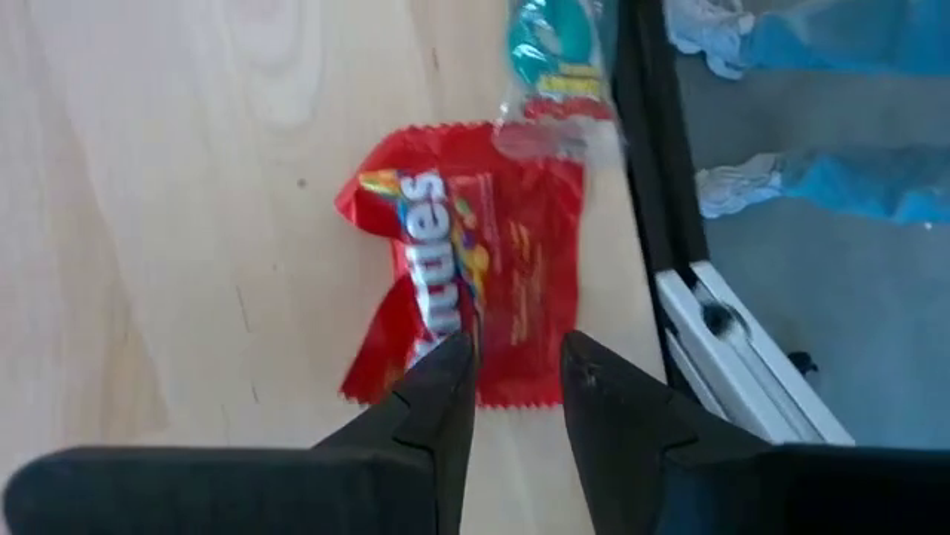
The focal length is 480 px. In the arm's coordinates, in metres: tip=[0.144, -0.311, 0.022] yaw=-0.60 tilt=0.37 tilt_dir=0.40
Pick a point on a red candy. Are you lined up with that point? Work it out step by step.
Red candy: pixel (474, 260)
Going straight down, the gripper lands at: (500, 339)
Gap right in the image ≈ -0.007 m
Gap up in the image ≈ 0.022 m
Image right, in the arm's axes = (cos(yaw), sin(yaw)) = (cos(-0.60), sin(-0.60)) = (0.825, -0.565)
Image up, in the arm's axes = (-sin(yaw), cos(yaw)) = (0.565, 0.825)
Move = gap right × image right + gap up × image up = -0.007 × (0.825, -0.565) + 0.022 × (0.565, 0.825) = (0.007, 0.022) m
Goal = tip + move = (0.144, -0.311) + (0.007, 0.022) = (0.151, -0.289) m
Length of the move = √(0.007² + 0.022²) = 0.023 m
Lined up (within 0.02 m)? 0.023 ≥ 0.02, so no
